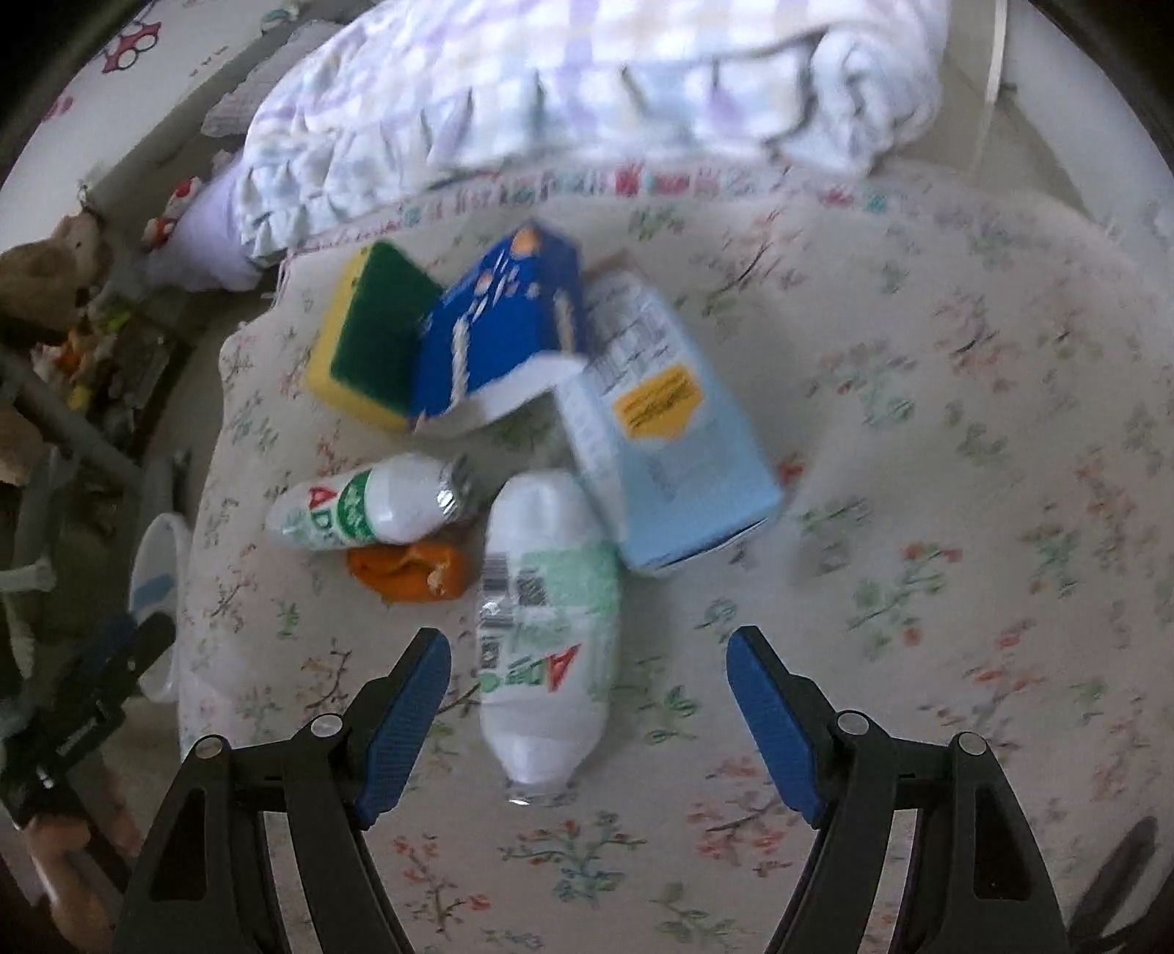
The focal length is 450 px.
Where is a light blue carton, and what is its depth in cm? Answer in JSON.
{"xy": [679, 478], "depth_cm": 13.3}
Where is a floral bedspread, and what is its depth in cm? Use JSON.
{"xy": [952, 369], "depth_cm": 14.3}
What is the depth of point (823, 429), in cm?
15.4
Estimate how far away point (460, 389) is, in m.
0.157
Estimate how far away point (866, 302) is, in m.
0.161
